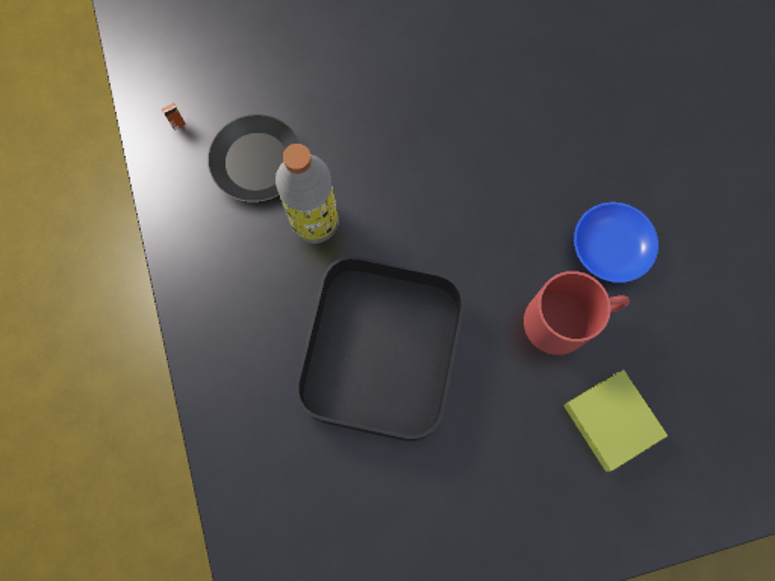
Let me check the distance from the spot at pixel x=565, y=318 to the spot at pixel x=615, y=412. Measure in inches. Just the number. 5
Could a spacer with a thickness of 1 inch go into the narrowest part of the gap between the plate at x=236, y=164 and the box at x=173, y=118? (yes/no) yes
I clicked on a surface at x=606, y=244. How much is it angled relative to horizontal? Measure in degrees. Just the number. 0
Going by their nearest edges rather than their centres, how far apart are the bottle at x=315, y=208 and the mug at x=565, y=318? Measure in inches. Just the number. 11
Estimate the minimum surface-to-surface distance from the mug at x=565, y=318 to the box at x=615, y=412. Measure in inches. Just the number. 2
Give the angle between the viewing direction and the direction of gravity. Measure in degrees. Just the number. 14
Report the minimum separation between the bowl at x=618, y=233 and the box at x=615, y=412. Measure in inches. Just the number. 4
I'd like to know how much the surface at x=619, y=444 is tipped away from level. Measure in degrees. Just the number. 0
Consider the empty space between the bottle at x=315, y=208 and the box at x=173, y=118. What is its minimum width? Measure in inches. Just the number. 8
